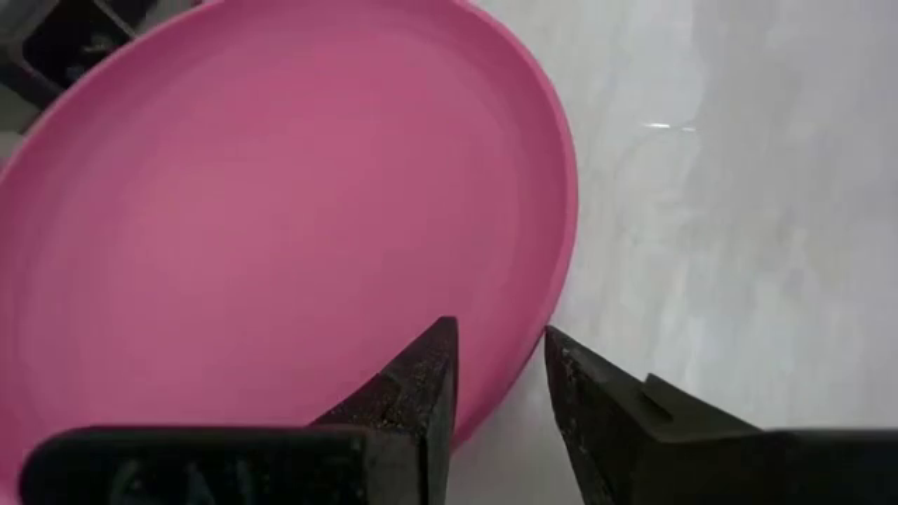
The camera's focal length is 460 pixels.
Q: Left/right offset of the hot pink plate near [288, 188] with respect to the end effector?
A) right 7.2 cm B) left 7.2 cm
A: B)
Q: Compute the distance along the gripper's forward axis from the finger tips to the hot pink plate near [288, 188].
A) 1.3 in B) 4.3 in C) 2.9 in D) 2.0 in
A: C)
